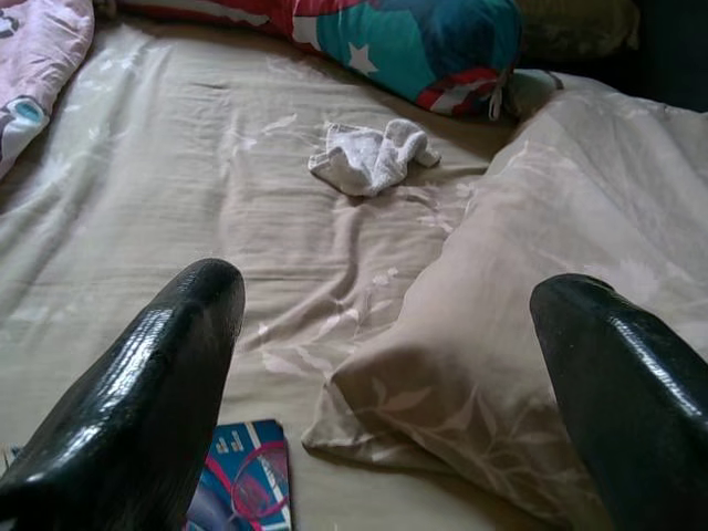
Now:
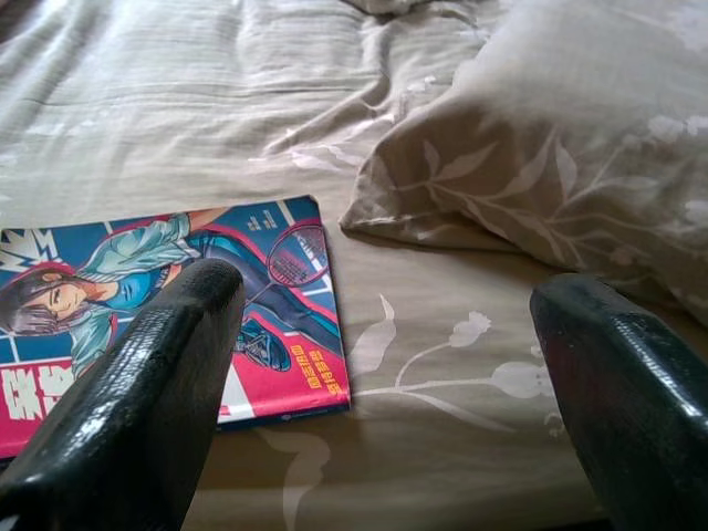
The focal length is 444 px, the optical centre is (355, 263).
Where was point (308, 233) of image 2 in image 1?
[272, 457]
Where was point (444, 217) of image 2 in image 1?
[397, 438]
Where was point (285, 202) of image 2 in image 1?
[253, 424]
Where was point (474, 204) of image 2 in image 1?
[418, 434]
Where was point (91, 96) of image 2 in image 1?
[78, 276]
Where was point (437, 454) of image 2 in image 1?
out of view
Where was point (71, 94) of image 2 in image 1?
[59, 273]
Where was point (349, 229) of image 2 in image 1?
[310, 447]
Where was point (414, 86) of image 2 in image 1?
[378, 279]
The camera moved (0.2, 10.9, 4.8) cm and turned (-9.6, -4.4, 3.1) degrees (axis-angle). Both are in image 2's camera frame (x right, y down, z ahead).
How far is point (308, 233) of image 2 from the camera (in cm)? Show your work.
Same point in image 1: (272, 457)
Lens distortion: small
Corrected for the turn = (272, 457) rotated by (9.6, 4.4, -3.1) degrees = (318, 375)
Parallax in y = 375 - 233 = 142 px
Pixels from centre = 375 - 263 = 112 px
Depth = (focal length · move down - pixels from centre · move ahead) / parallax = (444 · 10.9 - 112 · 4.8) / 142 = (4839.6 - 537.6) / 142 = 4302 / 142 = 30.3 cm
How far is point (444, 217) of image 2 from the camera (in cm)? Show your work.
Same point in image 1: (397, 438)
Lens distortion: small
Corrected for the turn = (397, 438) rotated by (9.6, 4.4, -3.1) degrees = (436, 355)
Parallax in y = 355 - 217 = 138 px
Pixels from centre = 355 - 263 = 92 px
Depth = (focal length · move down - pixels from centre · move ahead) / parallax = (444 · 10.9 - 92 · 4.8) / 138 = (4839.6 - 441.6) / 138 = 4398 / 138 = 31.9 cm
